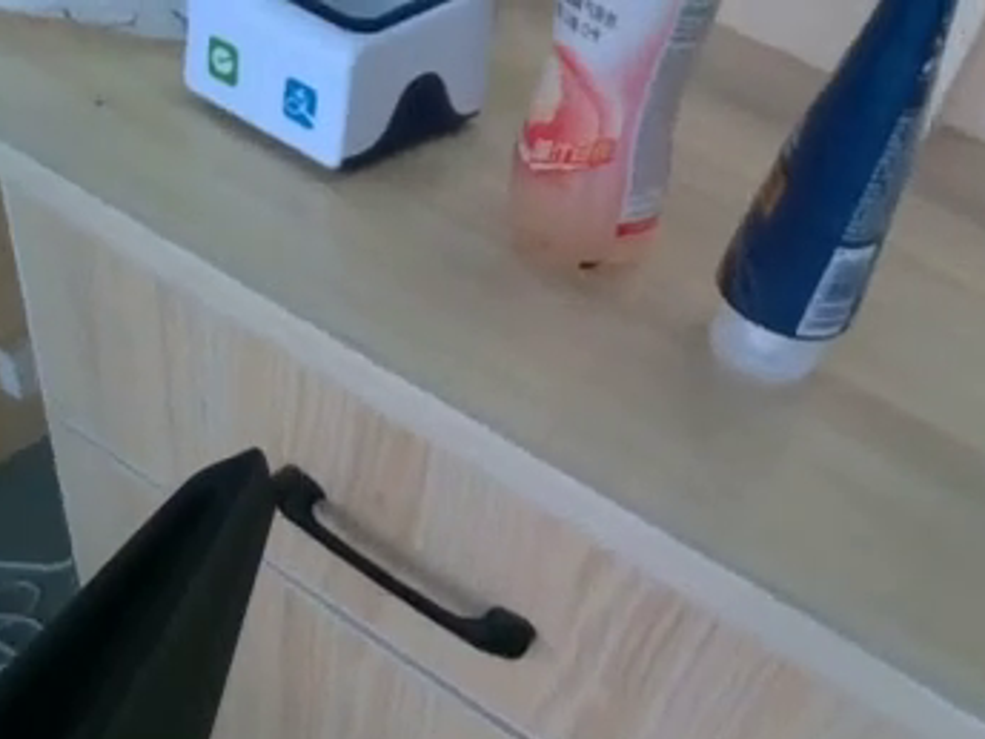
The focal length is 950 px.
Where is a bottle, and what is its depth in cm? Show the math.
Position in the image: (605, 130)
Edge pixels: (531, 100), (672, 140)
Apparent size = √((672 − 531)² + (140 − 100)²) = 147 px
Actual size ≈ 5.9 cm
Distance from the camera = focal length × actual size ÷ apparent size = 950 × 5.9 ÷ 147 = 38.1 cm
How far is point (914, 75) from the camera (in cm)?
29.2
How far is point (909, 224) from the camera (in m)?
0.538
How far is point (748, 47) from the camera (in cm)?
69.2
